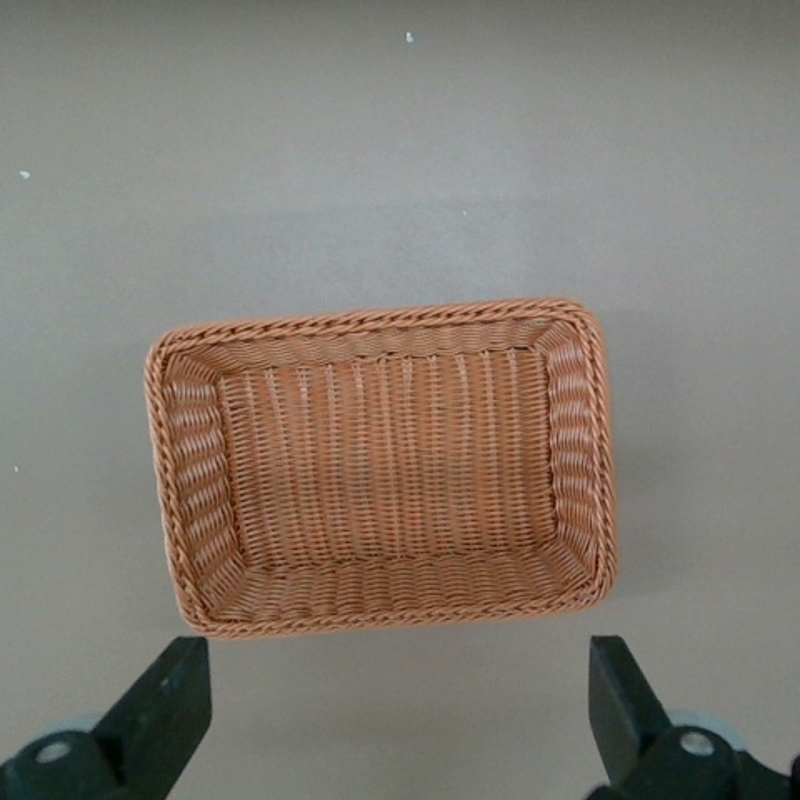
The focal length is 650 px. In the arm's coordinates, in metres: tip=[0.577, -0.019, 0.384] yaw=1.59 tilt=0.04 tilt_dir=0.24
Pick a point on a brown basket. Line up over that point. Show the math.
Brown basket: at (367, 467)
Going straight down, the gripper lands at: (425, 424)
Offset right in the picture: about -0.050 m
Offset up in the picture: about -0.036 m
Picture right, in the arm's axes = (cos(yaw), sin(yaw)) = (cos(1.59), sin(1.59)) = (-0.019, 1.000)
Picture up, in the arm's axes = (-sin(yaw), cos(yaw)) = (-1.000, -0.019)
Move = offset right * picture right + offset up * picture up = -0.050 * (-0.019, 1.000) + (-0.036) * (-1.000, -0.019) = (0.037, -0.049) m
New position = tip + move = (0.577, -0.019) + (0.037, -0.049) = (0.614, -0.068) m
Distance to move = sqrt(0.037^2 + (-0.049)^2) = 0.061 m
Lined up already (within 0.02 m)? 0.061 >= 0.02, so no
